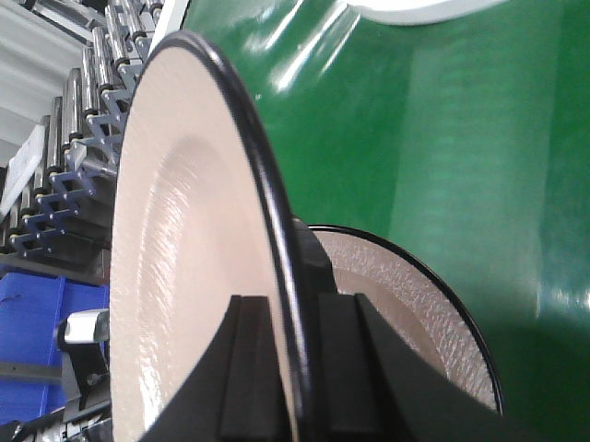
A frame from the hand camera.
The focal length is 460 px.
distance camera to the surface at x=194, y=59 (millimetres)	126
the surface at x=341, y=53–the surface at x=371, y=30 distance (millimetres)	55
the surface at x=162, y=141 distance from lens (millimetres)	199
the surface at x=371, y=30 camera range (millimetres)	636
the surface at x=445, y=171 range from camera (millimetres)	469
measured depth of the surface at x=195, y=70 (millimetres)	129
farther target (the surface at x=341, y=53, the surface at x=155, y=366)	surface at x=341, y=53
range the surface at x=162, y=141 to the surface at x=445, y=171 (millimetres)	343
